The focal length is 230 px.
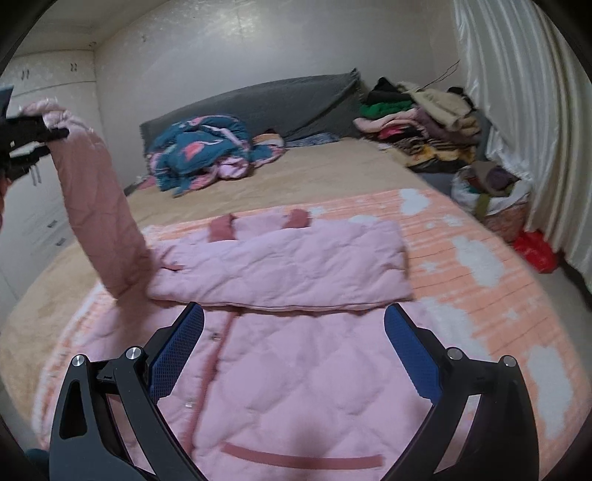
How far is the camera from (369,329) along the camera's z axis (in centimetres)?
24.1

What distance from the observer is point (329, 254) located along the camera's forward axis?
343 millimetres

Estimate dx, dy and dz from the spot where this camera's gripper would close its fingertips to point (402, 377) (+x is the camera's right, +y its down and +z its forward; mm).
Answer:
(105, 96, 47)

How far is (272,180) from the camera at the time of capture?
0.948 meters

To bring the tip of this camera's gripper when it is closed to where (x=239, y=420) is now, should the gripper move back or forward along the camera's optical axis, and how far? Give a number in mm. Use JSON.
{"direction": "forward", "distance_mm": 37}

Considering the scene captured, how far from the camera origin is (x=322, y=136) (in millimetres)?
1696

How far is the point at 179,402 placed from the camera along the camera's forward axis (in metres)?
0.181

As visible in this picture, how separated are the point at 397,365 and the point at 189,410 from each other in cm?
22.3

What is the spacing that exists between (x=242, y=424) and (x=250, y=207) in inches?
25.04

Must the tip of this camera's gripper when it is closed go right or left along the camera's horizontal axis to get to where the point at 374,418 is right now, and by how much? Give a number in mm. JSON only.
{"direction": "right", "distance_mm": 70}

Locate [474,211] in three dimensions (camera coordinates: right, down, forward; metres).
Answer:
(1.057, -0.187, 1.022)

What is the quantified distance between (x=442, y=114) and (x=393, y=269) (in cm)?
146.6

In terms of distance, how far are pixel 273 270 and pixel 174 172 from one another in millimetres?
1340

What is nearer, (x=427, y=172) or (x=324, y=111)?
(x=427, y=172)

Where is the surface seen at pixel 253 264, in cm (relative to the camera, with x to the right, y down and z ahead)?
(-6.1, 3.2, 33.3)

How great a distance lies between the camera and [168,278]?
1.178ft

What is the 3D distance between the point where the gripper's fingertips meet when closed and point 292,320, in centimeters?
16.4

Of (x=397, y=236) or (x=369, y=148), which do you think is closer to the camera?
(x=397, y=236)

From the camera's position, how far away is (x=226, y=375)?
0.705 ft

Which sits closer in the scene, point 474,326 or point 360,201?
point 474,326

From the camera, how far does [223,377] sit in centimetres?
21.2

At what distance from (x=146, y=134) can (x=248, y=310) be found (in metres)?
2.401

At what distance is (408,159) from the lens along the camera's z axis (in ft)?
4.214

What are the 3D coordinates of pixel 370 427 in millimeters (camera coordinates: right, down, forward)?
(67, 163, 143)

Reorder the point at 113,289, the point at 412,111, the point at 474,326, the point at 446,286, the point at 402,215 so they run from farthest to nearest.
1. the point at 412,111
2. the point at 402,215
3. the point at 113,289
4. the point at 446,286
5. the point at 474,326

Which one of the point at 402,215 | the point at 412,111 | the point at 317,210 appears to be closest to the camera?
the point at 402,215

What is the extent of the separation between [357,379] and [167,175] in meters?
1.576
